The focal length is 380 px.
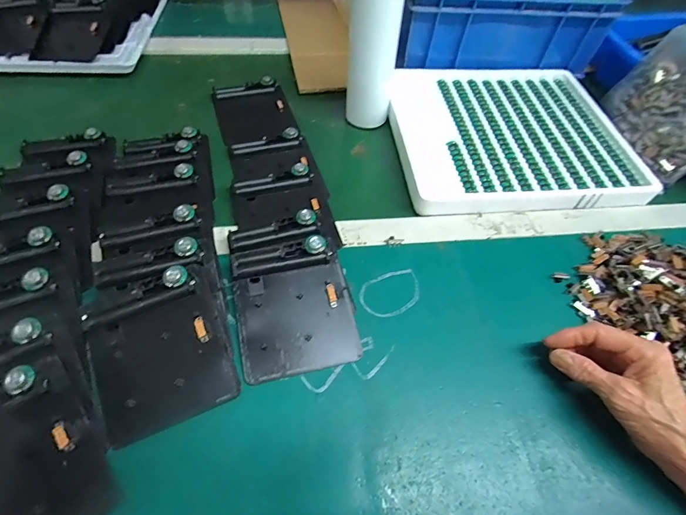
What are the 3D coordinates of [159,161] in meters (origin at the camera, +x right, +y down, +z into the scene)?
(-0.229, -0.120, 0.468)

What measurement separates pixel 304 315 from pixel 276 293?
1.43 inches

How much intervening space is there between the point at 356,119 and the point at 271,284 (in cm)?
31.4

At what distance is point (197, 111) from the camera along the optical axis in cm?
57.2

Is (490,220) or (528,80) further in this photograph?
(528,80)

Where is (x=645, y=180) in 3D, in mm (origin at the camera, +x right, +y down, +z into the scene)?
(391, -100, 486)

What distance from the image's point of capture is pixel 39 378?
0.963 feet

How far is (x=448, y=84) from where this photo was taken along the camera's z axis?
603 mm

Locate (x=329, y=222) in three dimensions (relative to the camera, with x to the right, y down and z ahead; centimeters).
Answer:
(-1.6, -4.1, 44.2)

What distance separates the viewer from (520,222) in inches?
18.34

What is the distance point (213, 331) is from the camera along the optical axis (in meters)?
0.344

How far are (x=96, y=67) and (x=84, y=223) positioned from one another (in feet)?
1.064

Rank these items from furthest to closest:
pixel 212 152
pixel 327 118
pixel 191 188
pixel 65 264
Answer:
pixel 327 118
pixel 212 152
pixel 191 188
pixel 65 264

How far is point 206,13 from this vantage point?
751 mm

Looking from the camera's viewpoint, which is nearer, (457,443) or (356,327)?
(457,443)

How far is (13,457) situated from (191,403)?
0.121 m

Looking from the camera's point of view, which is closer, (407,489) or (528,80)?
(407,489)

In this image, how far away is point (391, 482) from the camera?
0.303m

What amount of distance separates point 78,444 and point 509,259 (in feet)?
1.446

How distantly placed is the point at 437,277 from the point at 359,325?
4.27 inches

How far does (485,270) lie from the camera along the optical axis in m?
0.427

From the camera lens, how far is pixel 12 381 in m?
0.283

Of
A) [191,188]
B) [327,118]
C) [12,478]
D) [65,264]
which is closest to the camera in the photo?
[12,478]
